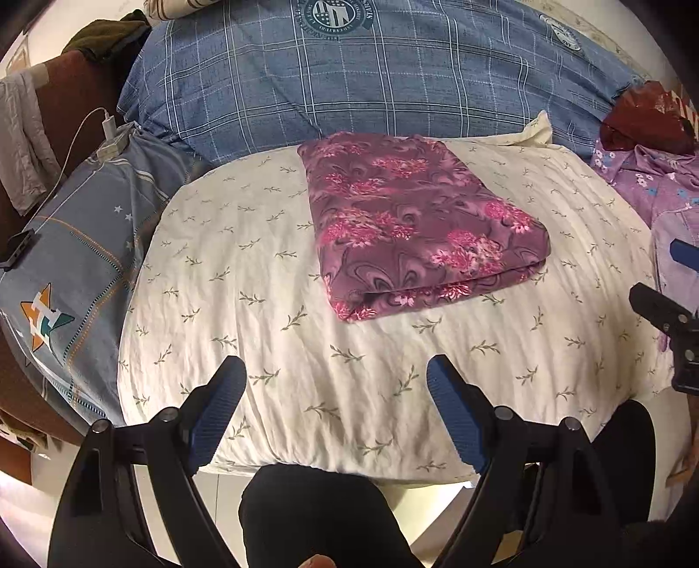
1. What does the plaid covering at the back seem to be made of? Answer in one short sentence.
It seems to be made of woven fabric.
2. how far behind the cream cover at (306, 385), depth-wise, is the point at (523, 98)?
18.0 cm
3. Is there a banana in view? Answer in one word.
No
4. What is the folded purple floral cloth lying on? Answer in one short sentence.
It is lying on a cream cover with a leafy sprig pattern.
